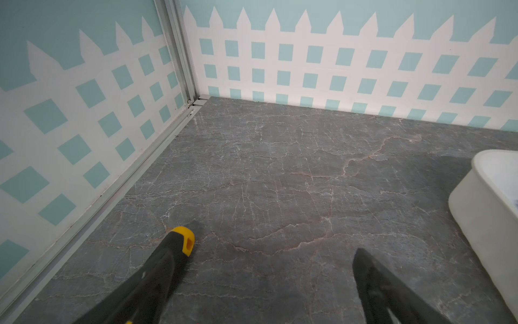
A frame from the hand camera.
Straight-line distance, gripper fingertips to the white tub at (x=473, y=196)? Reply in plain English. The gap between the jaw tips and the white tub at (x=473, y=196) is about 9.4 inches.
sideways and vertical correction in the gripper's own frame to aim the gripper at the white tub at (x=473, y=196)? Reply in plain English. The sideways and vertical offset from the gripper's axis to the white tub at (x=473, y=196) is 8.7 inches to the right and 1.2 inches down.
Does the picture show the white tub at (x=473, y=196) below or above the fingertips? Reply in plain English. In the picture, the white tub at (x=473, y=196) is above the fingertips.
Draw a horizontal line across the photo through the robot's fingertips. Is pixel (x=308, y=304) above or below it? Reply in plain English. Pixel (x=308, y=304) appears below the robot's fingertips in the photo.
